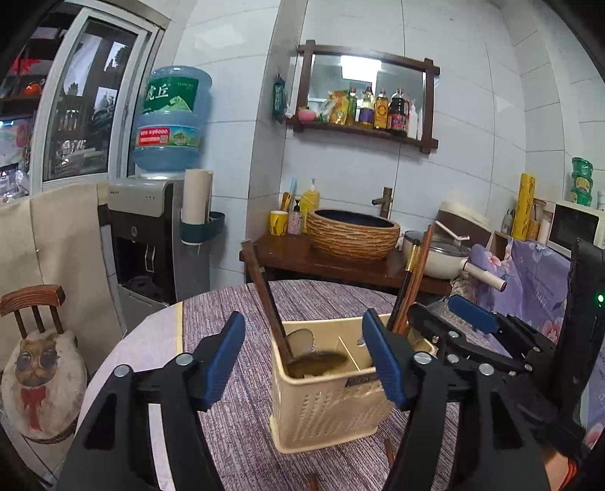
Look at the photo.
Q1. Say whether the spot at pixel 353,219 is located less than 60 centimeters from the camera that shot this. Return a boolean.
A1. false

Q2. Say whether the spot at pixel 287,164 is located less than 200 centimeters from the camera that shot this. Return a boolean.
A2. true

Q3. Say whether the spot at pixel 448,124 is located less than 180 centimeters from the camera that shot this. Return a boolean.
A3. true

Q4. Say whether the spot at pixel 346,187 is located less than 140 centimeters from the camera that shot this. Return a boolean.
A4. true

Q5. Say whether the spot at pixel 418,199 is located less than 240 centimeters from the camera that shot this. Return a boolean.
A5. true

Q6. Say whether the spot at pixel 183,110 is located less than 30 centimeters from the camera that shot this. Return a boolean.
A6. false

